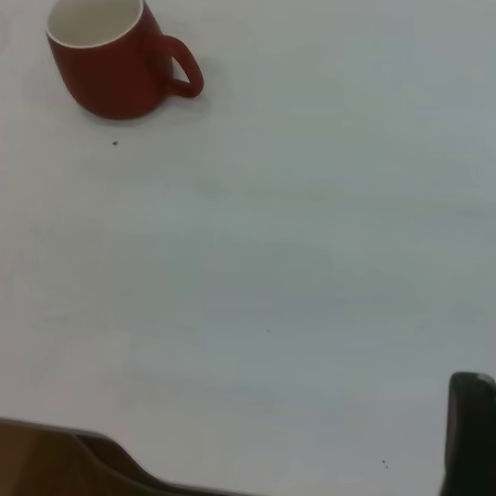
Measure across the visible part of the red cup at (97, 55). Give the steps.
Physical span ≈ 9.0 cm
Edge pixels: (60, 70), (161, 32)
Span in the image = √((161 - 60)² + (70 - 32)²) = 108 px
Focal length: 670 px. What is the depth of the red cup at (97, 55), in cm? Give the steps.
Depth = focal length × physical span / span in the image = 670 × 9.0 / 108 = 55.8 cm
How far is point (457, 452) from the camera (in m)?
0.097
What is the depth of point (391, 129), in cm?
59.1
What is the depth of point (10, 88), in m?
0.631
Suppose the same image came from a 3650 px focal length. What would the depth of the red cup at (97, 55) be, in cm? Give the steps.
Depth = focal length × physical span / span in the image = 3650 × 9.0 / 108 = 304.2 cm
